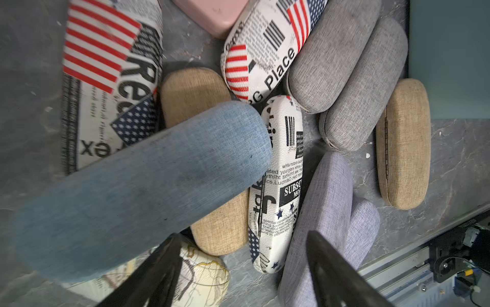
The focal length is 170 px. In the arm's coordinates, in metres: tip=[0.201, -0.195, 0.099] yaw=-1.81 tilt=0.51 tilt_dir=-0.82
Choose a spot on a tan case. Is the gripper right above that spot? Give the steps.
Tan case: pixel (404, 124)
Spot straight below the gripper: (224, 204)
Error right in the image ≈ 0.220 m
Error up in the image ≈ 0.070 m
Image right, in the arm's axes = (cos(yaw), sin(yaw)) = (cos(-1.81), sin(-1.81)) = (-0.237, -0.972)
Image up, in the arm's axes = (-sin(yaw), cos(yaw)) = (0.972, -0.237)
Move = error right · image right + error up · image up = 0.220 · (-0.237, -0.972) + 0.070 · (0.972, -0.237) = (0.016, -0.230) m
New position = tip + move = (0.201, -0.195) + (0.016, -0.230) = (0.217, -0.425) m
Length of the move = √(0.016² + (-0.230)²) = 0.231 m
Lined up (within 0.02 m)? 0.231 ≥ 0.02, so no
